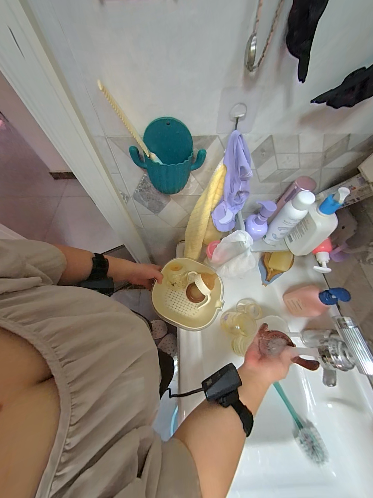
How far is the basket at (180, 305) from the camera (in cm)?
51.6
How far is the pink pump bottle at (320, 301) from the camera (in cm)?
47.2
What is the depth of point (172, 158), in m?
0.295
